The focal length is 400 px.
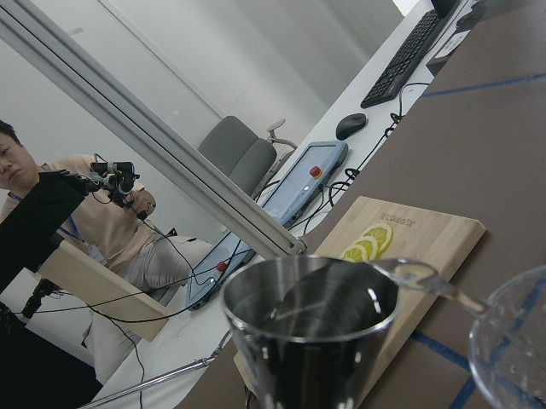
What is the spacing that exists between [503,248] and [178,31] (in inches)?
100.52

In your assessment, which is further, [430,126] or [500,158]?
[430,126]

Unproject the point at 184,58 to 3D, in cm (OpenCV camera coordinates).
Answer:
(-56.4, -94.5, 252.2)

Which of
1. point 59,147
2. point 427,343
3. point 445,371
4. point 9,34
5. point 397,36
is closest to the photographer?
point 445,371

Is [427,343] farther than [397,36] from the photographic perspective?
No

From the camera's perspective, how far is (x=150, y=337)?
122.8 cm

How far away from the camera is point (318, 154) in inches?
43.10

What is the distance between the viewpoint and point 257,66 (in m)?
2.695

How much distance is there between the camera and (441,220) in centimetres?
44.4

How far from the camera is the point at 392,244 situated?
1.629 feet

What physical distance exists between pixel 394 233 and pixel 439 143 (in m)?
0.142

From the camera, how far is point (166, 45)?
2480 millimetres

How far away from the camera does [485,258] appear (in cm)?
39.1

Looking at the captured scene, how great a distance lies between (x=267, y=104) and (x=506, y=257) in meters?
2.486

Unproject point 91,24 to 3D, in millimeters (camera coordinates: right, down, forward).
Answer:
(-1069, -1076, 2327)

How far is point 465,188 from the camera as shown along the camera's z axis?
1.488 feet

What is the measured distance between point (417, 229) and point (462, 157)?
0.353 feet

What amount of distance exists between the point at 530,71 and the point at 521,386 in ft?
1.133

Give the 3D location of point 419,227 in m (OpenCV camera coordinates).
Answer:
(0.172, 0.025, 0.469)

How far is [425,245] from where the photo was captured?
44.6 centimetres

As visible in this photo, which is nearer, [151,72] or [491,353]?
[491,353]

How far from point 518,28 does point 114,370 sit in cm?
144.5

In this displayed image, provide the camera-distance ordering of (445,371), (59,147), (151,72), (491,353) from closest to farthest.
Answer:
(491,353), (445,371), (59,147), (151,72)
